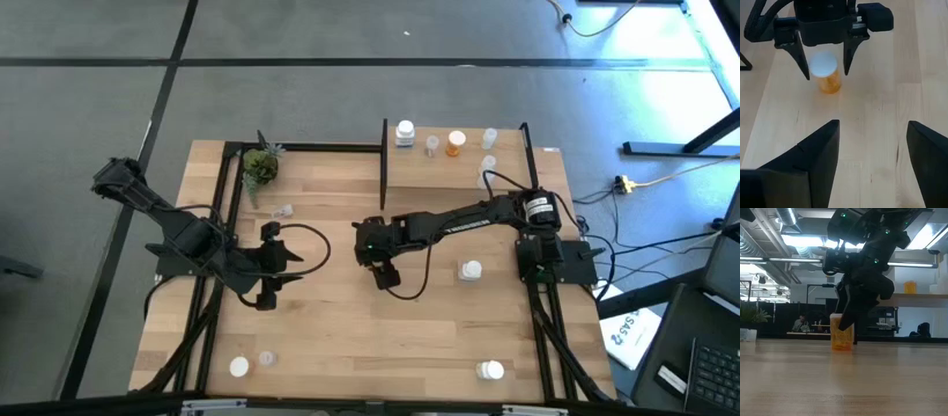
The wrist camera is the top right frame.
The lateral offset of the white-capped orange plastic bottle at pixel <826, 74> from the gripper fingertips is 5.4 centimetres to the left.
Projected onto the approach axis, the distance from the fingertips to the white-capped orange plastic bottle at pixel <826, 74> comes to 20.7 centimetres.
